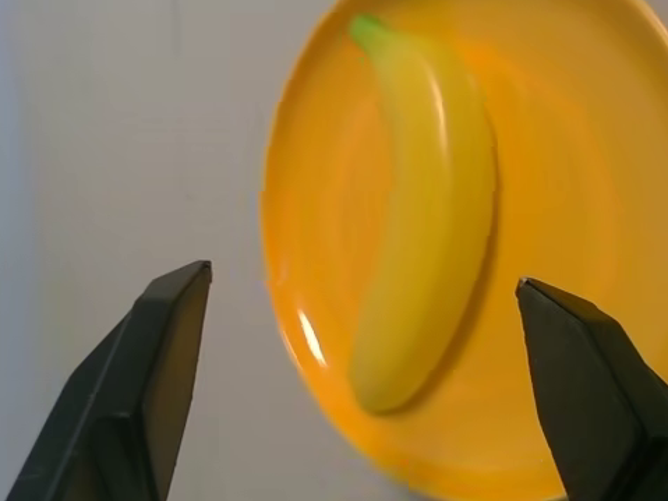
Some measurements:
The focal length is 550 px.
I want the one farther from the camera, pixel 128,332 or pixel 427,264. pixel 427,264
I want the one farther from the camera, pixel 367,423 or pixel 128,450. pixel 367,423
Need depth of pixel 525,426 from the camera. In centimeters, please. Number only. 18.4
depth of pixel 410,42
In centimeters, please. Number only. 19.3
